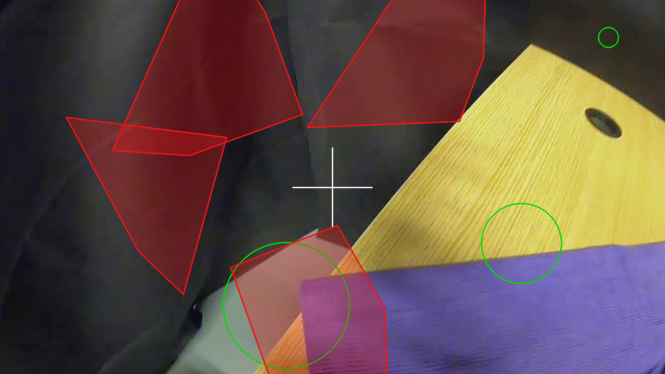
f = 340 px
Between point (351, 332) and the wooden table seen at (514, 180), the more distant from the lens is the wooden table seen at (514, 180).
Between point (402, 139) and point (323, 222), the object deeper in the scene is point (323, 222).
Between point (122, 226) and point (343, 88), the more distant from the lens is point (343, 88).
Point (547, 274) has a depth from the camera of 7 inches.
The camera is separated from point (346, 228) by 42 inches.
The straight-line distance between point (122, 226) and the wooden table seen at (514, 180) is 25 inches.
